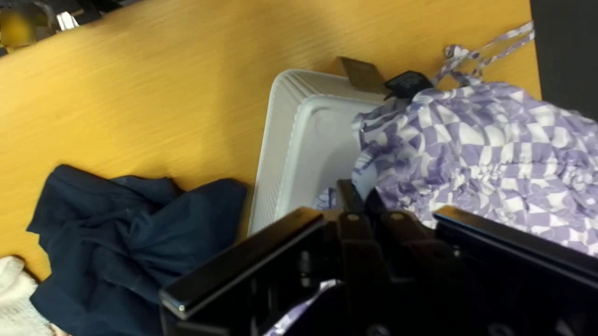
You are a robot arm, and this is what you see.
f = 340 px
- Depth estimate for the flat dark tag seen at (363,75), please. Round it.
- 14 inches.
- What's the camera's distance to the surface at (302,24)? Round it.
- 14 inches.
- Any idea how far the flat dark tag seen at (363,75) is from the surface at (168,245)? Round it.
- 11 inches.
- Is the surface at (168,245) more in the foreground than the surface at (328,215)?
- Nope.
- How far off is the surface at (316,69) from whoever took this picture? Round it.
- 15 inches.
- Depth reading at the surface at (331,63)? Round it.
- 15 inches.
